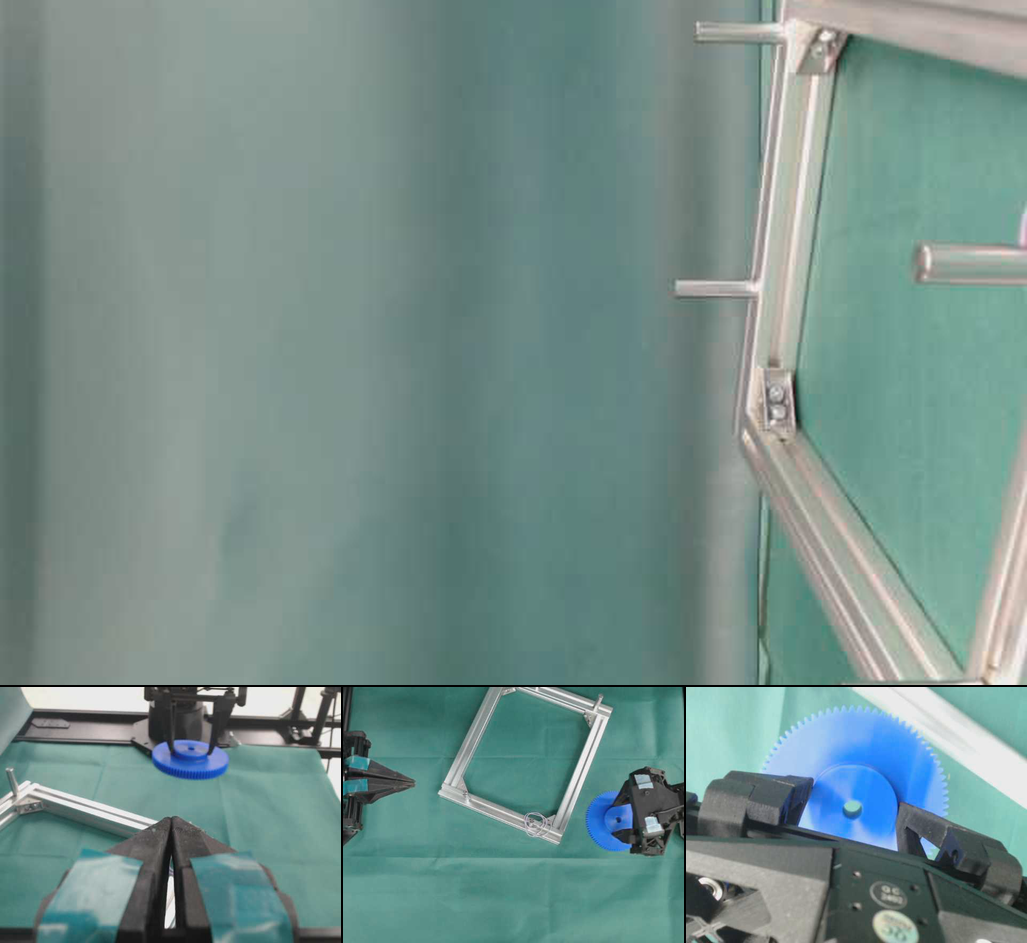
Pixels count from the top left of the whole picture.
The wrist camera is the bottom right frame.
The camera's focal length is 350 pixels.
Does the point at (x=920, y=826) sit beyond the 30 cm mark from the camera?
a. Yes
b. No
b
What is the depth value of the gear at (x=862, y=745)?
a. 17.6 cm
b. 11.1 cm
a
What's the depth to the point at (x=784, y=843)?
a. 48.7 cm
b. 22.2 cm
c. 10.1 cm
c
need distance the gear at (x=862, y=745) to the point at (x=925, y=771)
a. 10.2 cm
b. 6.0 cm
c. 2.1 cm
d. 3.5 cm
d
